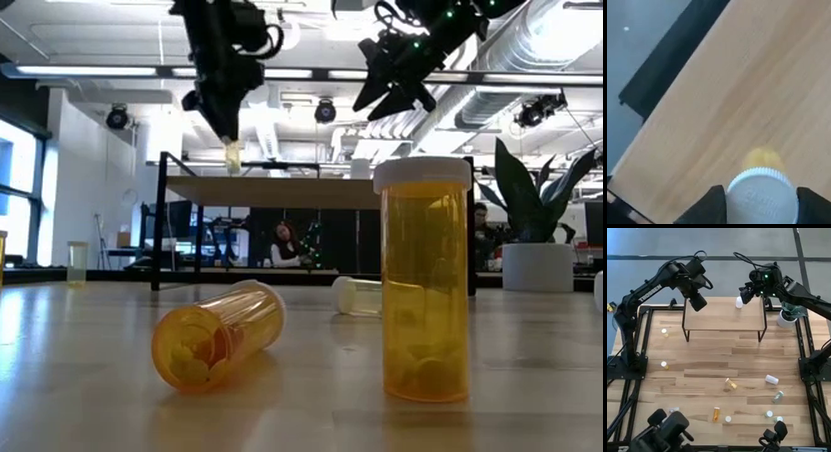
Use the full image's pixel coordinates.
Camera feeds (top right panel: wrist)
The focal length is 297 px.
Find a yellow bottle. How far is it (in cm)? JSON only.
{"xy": [762, 203], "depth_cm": 9.9}
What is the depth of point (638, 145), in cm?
19.3
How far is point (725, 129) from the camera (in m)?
0.19
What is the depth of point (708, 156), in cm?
18.9
